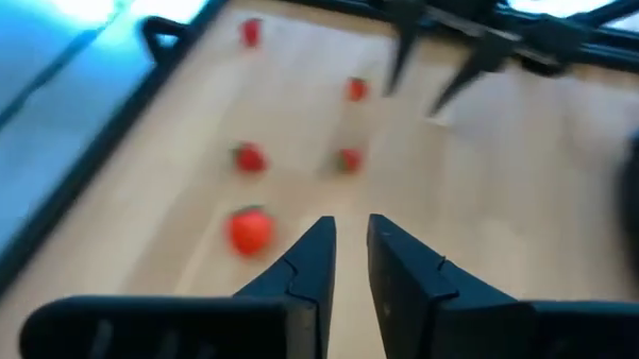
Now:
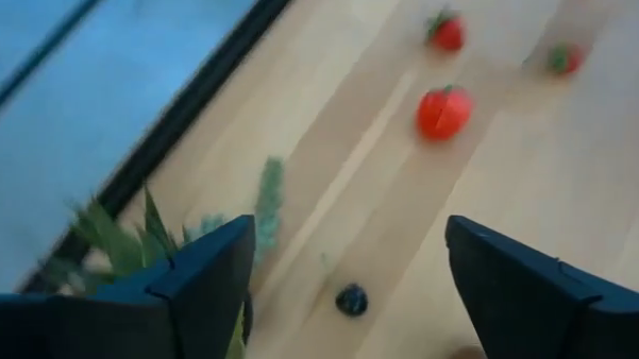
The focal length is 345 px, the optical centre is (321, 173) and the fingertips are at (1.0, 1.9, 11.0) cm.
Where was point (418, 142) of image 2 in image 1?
[237, 258]
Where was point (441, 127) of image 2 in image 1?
[248, 243]
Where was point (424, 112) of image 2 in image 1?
[232, 231]
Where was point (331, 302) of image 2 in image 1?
out of view
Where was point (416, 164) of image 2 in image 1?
[238, 279]
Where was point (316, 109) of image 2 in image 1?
[141, 245]
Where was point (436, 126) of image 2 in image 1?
[244, 242]
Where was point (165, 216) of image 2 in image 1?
out of view
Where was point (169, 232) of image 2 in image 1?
out of view
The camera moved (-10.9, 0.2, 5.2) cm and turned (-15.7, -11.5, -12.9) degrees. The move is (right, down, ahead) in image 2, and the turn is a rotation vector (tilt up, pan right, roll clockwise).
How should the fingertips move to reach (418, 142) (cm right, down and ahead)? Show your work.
Same point in image 1: (237, 258)
Lens distortion: small
Corrected for the turn = (237, 258) rotated by (15.7, 11.5, 12.9) degrees = (303, 149)
Parallax in x = 303 - 418 = -115 px
Pixels from centre = 303 - 321 = -18 px
Depth = (focal length * move right - pixels from centre * move ahead) / parallax = (345 * (-10.9) - (-18) * 5.2) / (-115) = (-3760.5 - (-93.6)) / (-115) = -3666.9 / (-115) = 31.9 cm
Right of the camera = (x - centre x) * depth / focal length = (418 - 321) * 31.9 / 345 = 9.0 cm
Down from the camera = (y - centre y) * depth / focal length = (142 - 173) * 31.9 / 345 = -2.9 cm
From the fingertips = (right, down, depth) - fingertips = (9.0, -2.9, 31.9) - (1.0, 1.9, 11.0) = (8.0, -4.8, 20.9) cm
Between the fingers? no
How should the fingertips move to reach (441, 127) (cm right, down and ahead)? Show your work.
Same point in image 1: (248, 243)
Lens distortion: small
Corrected for the turn = (248, 243) rotated by (15.7, 11.5, 12.9) degrees = (316, 138)
Parallax in x = 316 - 441 = -125 px
Pixels from centre = 316 - 321 = -5 px
Depth = (focal length * move right - pixels from centre * move ahead) / parallax = (345 * (-10.9) - (-5) * 5.2) / (-125) = (-3760.5 - (-26)) / (-125) = -3734.5 / (-125) = 29.9 cm
Right of the camera = (x - centre x) * depth / focal length = (441 - 321) * 29.9 / 345 = 10.4 cm
Down from the camera = (y - centre y) * depth / focal length = (127 - 173) * 29.9 / 345 = -4.0 cm
From the fingertips = (right, down, depth) - fingertips = (10.4, -4.0, 29.9) - (1.0, 1.9, 11.0) = (9.4, -5.9, 18.9) cm
Between the fingers? no
